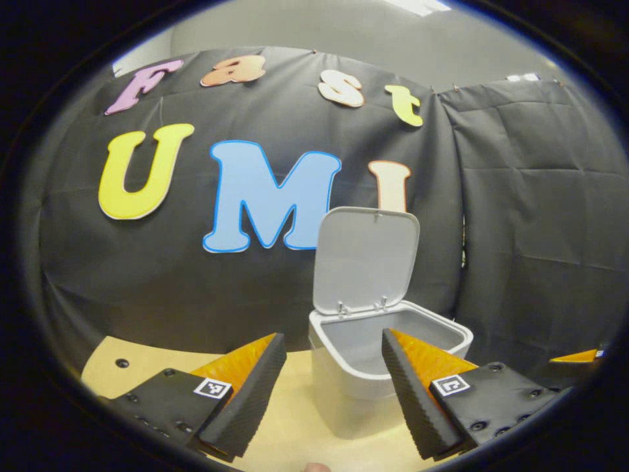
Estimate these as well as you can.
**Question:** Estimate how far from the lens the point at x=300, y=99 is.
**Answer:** About 23.1 in

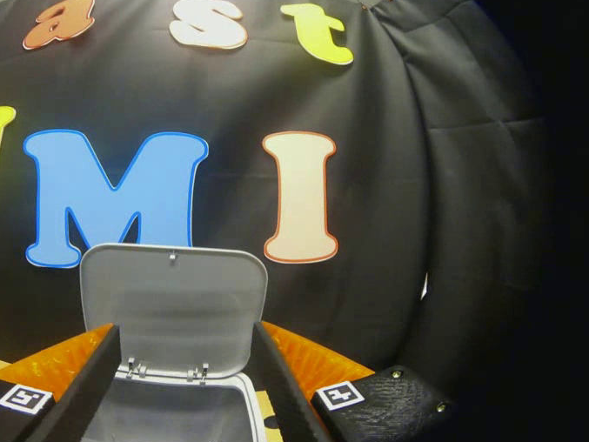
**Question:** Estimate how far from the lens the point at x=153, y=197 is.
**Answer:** About 17.5 in

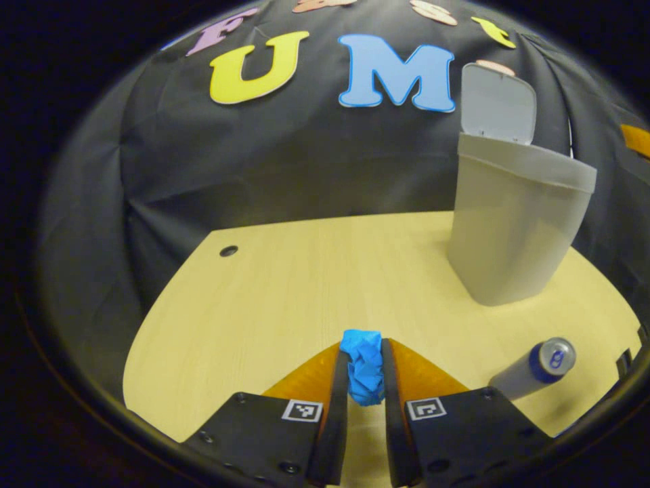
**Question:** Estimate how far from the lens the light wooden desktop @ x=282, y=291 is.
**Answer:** About 17.2 in

